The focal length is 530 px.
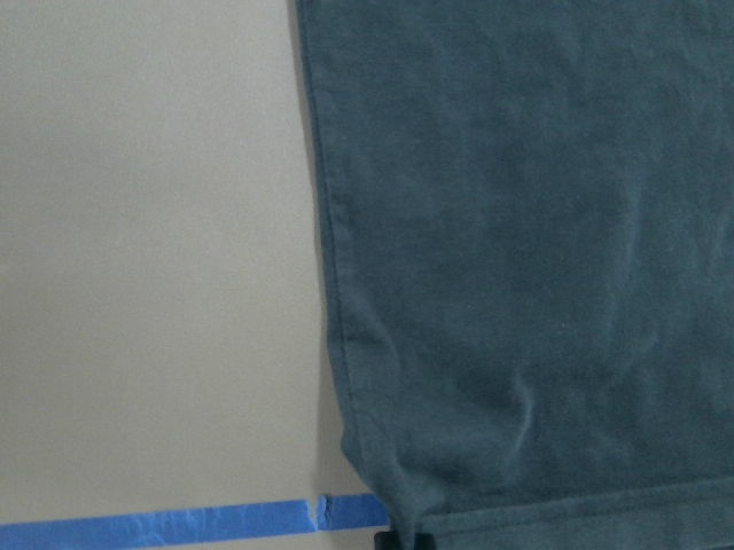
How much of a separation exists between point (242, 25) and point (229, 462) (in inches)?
5.82

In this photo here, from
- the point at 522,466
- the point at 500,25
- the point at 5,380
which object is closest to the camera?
the point at 5,380

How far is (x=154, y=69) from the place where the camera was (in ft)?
0.58

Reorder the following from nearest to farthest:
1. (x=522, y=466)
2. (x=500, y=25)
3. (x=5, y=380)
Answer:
(x=5, y=380)
(x=522, y=466)
(x=500, y=25)

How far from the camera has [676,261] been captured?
0.741 ft

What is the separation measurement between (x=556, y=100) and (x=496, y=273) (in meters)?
0.08

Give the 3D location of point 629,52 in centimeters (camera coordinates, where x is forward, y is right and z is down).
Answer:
(23.0, 11.3, -9.8)

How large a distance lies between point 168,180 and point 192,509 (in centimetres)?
10.7

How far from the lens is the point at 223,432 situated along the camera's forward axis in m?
0.17

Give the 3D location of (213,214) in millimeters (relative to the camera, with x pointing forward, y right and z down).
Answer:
(178, -51, -21)

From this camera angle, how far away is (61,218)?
0.568 feet

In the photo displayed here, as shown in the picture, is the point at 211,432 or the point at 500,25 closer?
the point at 211,432

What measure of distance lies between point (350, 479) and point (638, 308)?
0.440 ft

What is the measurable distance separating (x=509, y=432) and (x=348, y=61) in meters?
0.15

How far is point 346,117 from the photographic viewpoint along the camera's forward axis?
199 millimetres

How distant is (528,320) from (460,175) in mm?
62

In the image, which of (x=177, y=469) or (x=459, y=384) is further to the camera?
(x=459, y=384)

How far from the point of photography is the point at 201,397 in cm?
17.4

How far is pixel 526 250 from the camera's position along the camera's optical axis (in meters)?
0.21

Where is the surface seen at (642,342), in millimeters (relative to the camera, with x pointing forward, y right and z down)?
(217, 112, 26)

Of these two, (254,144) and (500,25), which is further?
(500,25)

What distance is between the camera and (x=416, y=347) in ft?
0.64

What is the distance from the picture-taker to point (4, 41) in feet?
0.57
